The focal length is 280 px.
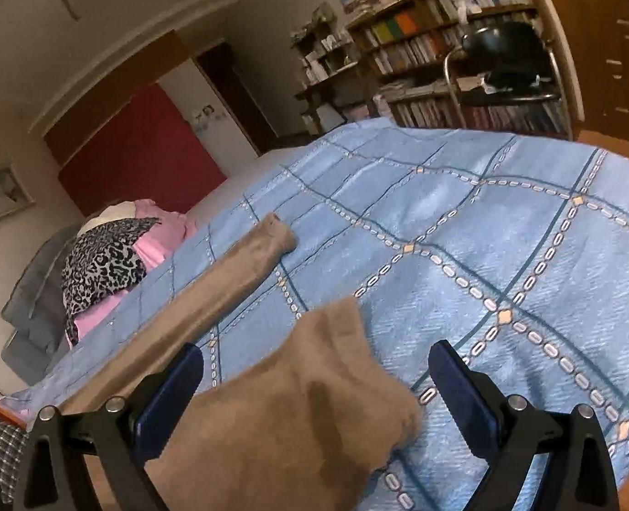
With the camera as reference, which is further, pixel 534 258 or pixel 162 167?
pixel 162 167

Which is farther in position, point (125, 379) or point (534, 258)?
point (125, 379)

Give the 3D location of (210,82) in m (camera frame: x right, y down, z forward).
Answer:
(-1.470, -2.460, 3.235)

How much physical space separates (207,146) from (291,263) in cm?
374.1

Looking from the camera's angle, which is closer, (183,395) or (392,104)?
(183,395)

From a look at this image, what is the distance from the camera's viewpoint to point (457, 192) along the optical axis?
0.29 m

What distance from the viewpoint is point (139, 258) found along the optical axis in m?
1.03

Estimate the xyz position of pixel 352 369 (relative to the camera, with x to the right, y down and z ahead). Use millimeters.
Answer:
(24, 70, 164)

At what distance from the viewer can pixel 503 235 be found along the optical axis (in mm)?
203

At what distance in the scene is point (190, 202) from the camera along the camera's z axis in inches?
128.44

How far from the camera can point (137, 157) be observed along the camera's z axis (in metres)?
2.86

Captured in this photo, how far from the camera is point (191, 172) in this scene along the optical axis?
318.9 cm

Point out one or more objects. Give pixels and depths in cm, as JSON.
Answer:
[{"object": "black chair", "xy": [507, 76], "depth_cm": 78.5}]

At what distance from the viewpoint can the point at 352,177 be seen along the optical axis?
49.4 centimetres

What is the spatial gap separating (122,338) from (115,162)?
3.29 meters

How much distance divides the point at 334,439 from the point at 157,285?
0.67 m

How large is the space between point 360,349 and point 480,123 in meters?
2.10

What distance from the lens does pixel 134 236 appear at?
1086 mm
